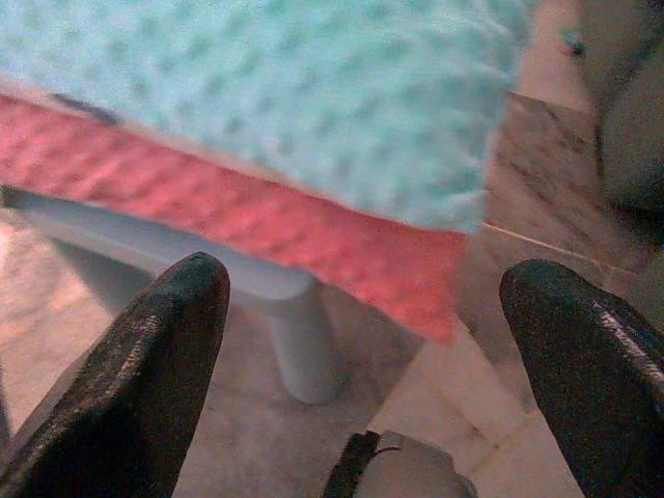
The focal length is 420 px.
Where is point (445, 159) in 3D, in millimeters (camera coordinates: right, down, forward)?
(46, -35, 169)

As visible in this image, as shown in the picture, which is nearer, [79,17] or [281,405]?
[79,17]

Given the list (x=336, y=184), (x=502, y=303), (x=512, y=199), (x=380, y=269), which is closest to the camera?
(x=502, y=303)

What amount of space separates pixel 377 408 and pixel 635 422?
0.528 metres

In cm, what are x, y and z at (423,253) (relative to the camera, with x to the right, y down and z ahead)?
(5.5, 0.5, 25.2)

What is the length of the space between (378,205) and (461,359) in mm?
470

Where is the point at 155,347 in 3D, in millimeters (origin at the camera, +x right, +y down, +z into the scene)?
(-27, 15, 64)

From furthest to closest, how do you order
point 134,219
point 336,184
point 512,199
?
1. point 512,199
2. point 134,219
3. point 336,184

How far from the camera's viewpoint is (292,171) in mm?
189

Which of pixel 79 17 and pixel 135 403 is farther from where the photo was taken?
pixel 79 17

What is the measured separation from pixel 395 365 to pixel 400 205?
17.62 inches

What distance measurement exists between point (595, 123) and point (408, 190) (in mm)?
818

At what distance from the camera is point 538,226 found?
2.307 feet

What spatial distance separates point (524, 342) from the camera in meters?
0.093

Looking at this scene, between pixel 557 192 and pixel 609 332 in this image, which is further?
pixel 557 192

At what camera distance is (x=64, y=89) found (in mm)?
217

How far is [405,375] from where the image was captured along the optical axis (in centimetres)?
57.4

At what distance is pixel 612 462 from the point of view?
67 millimetres

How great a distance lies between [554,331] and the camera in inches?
3.19

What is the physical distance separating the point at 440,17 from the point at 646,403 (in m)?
0.162

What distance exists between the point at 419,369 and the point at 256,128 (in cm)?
47.7

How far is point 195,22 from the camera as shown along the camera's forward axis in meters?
0.185

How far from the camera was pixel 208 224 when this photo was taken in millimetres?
268
